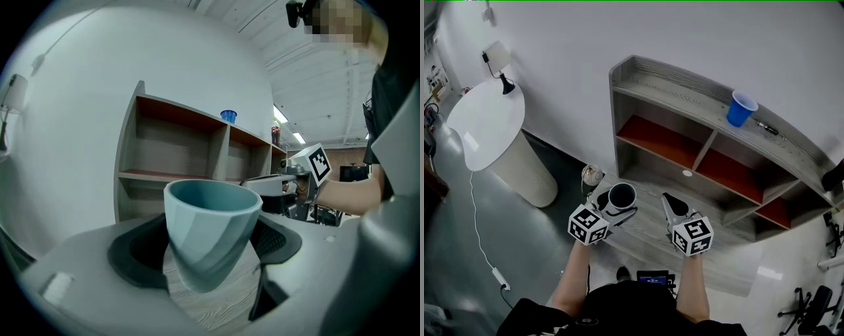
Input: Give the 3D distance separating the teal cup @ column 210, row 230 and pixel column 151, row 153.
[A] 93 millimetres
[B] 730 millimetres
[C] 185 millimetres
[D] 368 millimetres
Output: D
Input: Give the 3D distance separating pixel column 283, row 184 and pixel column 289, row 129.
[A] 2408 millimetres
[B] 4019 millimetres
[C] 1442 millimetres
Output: B
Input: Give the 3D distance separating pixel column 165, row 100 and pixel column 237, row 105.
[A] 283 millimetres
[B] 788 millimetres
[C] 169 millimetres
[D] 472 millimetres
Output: D
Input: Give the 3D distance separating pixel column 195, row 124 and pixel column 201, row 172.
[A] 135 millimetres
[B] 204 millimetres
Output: B
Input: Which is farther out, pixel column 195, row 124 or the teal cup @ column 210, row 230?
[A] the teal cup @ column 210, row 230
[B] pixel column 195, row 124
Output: B
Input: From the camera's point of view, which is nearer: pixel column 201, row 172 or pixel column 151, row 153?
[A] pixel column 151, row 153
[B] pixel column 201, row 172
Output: A
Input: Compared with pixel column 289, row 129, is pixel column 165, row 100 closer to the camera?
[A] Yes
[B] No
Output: A
